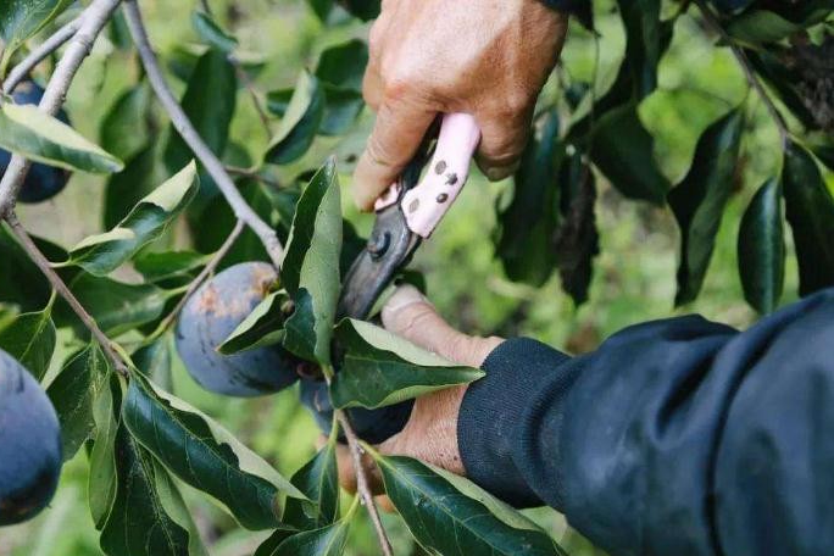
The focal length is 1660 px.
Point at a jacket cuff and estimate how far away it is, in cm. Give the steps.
Pixel: (504, 417)
Opposite edges: (488, 490), (520, 339)
Span in pixels = √((520 - 488)² + (490 - 339)²) = 154 px
Real span ≈ 8.0 cm
Distance = focal length · real span / span in pixels = 1660 · 8.0 / 154 = 86.2 cm
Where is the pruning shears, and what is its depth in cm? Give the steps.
Pixel: (411, 213)
Opposite edges: (343, 316), (472, 118)
Span in pixels = √((472 - 343)² + (316 - 118)²) = 236 px
Real span ≈ 13.2 cm
Distance = focal length · real span / span in pixels = 1660 · 13.2 / 236 = 92.8 cm
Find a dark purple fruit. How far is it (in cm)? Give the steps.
Pixel: (221, 323)
Opposite edges: (221, 272), (243, 395)
Span in pixels = √((243 - 221)² + (395 - 272)²) = 125 px
Real span ≈ 6.8 cm
Distance = focal length · real span / span in pixels = 1660 · 6.8 / 125 = 90.3 cm
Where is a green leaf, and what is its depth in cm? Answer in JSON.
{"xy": [483, 532], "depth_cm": 79.5}
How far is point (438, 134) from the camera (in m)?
0.973
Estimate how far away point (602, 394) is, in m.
0.762
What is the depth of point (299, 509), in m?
0.828
